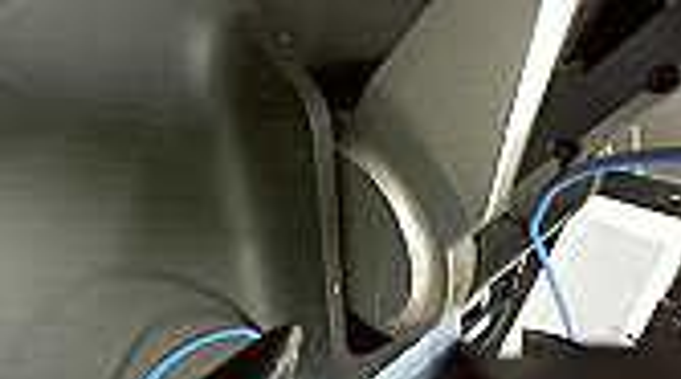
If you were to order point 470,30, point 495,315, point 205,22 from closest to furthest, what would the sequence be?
point 470,30, point 205,22, point 495,315

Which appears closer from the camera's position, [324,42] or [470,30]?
[470,30]

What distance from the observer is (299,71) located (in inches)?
6.31

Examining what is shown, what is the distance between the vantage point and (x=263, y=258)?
0.200 m

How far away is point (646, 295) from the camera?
72.9cm

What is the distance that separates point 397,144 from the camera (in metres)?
0.158

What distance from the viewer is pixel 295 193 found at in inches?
6.90

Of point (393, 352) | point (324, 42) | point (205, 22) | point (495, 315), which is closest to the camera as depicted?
point (205, 22)

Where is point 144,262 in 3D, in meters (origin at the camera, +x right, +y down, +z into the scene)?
(-0.089, 0.034, 0.165)

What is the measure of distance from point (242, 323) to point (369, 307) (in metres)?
0.073

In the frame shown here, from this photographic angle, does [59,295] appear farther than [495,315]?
No

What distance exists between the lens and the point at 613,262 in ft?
2.549

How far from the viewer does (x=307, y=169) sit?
0.166m

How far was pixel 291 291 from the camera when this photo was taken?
0.674 feet

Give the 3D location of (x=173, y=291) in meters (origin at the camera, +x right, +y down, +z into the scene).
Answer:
(-0.081, 0.050, 0.176)

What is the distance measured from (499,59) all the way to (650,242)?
86.5cm

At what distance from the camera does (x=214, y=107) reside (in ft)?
0.554

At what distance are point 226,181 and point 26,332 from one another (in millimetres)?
99

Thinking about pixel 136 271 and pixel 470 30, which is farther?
pixel 136 271

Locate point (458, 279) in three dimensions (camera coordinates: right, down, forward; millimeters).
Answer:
(52, 39, 158)

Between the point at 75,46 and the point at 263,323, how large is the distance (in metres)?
0.163

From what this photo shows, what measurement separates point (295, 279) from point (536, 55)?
15.2 cm
